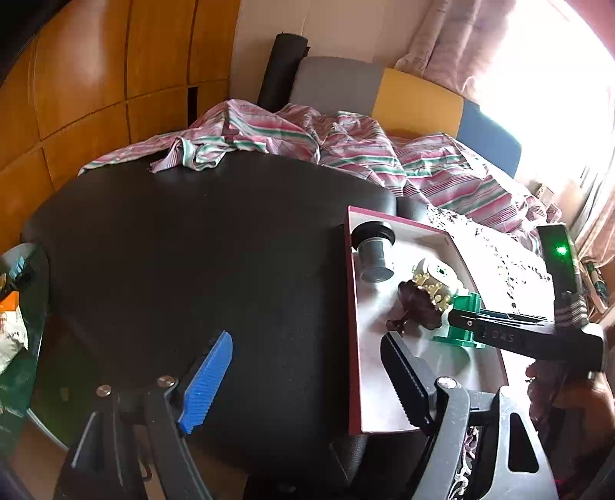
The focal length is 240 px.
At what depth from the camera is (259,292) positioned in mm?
258

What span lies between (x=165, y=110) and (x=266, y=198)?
874mm

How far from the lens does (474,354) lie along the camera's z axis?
0.735 ft

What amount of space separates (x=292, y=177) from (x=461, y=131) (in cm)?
84.5

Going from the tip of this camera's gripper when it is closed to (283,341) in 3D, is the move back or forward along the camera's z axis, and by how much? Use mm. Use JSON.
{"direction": "forward", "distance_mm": 92}

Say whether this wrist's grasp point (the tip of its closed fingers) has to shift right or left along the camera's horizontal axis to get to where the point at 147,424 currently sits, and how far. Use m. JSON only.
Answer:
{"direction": "left", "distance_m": 0.047}

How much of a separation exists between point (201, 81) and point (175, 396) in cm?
135.1

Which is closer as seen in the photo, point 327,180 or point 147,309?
point 147,309

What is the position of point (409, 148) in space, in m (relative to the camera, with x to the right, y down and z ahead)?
(0.358, -0.413, 0.678)

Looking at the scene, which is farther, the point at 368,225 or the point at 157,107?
the point at 157,107

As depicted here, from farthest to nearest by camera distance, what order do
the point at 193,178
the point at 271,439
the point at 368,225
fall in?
the point at 193,178
the point at 368,225
the point at 271,439

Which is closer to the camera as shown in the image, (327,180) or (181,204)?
(181,204)

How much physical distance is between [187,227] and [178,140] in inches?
10.78

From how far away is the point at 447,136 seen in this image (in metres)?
0.678

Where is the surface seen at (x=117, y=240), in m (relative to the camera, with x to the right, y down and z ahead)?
(-0.288, -0.044, 0.274)

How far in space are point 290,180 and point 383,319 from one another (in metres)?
0.331

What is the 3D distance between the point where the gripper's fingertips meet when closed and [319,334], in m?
0.109

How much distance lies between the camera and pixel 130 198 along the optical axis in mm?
350

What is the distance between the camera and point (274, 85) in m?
0.878

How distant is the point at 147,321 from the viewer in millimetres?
206

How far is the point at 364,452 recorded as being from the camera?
0.156 meters

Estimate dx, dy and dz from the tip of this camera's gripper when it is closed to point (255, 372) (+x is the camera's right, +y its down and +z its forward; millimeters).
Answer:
(-45, 59, 65)

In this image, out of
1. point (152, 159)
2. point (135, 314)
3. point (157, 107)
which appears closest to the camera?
point (135, 314)

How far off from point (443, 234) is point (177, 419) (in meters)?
0.416

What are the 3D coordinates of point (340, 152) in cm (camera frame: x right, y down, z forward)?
(10.3, -34.5, 63.6)

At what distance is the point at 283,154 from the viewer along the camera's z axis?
0.591m

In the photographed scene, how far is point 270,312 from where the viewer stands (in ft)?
0.797
